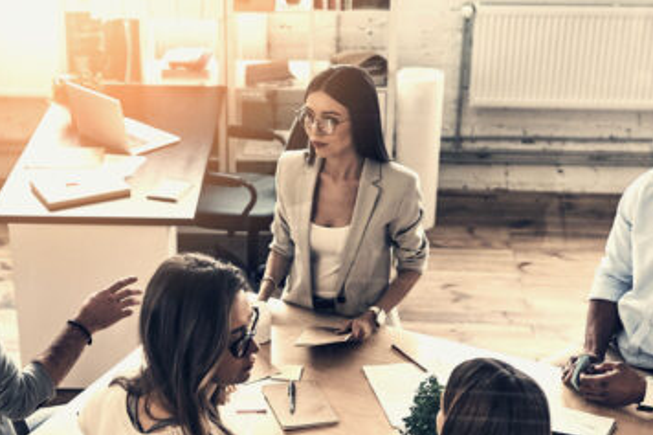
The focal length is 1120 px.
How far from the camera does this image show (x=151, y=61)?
5.49 metres

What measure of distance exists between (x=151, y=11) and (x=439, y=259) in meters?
1.80

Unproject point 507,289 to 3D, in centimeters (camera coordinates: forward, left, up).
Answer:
(517, -82, -33)

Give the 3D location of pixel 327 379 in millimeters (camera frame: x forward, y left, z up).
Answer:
(2775, -2, -401)

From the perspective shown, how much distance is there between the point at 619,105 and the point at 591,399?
11.8 feet

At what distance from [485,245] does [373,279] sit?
7.85 feet

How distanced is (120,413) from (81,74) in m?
3.63

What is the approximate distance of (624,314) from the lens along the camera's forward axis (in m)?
3.13

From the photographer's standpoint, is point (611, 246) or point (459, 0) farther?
point (459, 0)

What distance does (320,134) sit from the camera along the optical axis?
3.17 metres

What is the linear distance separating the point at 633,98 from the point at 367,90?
325 cm

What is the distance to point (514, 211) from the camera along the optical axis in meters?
6.06

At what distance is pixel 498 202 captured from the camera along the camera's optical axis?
6.18 metres

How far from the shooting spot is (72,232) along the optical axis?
158 inches

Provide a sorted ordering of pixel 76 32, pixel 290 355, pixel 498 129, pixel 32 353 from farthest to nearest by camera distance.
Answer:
pixel 498 129 > pixel 76 32 > pixel 32 353 > pixel 290 355

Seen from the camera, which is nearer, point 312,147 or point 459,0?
point 312,147

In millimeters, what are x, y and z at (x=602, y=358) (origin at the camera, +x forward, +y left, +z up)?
(3091, -744, -384)

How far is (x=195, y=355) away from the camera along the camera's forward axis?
1.73m

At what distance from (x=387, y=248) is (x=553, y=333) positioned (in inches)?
65.5

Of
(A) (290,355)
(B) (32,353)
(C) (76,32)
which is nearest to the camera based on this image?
(A) (290,355)

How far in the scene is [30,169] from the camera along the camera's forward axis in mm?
4174

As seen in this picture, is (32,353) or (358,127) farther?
(32,353)

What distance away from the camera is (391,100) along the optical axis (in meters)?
5.46
